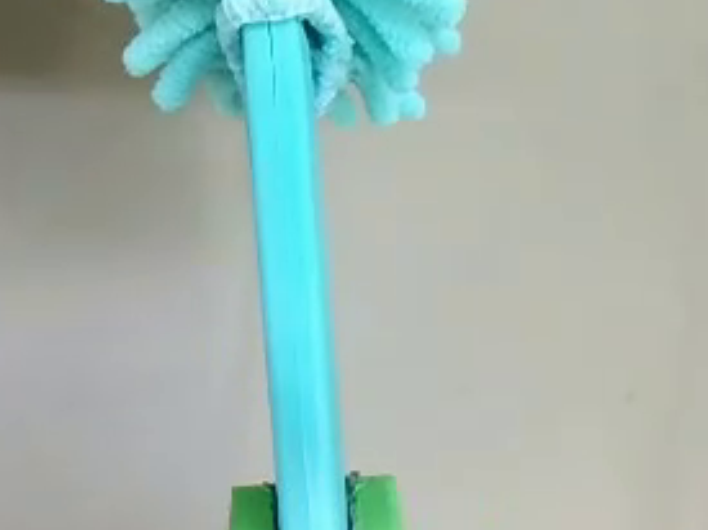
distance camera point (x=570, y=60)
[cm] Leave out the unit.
47
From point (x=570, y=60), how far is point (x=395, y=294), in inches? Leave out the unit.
7
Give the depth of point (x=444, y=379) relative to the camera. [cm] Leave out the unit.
40
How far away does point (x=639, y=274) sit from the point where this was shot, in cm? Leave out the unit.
46
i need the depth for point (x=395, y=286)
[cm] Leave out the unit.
40
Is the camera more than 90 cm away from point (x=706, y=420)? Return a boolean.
false
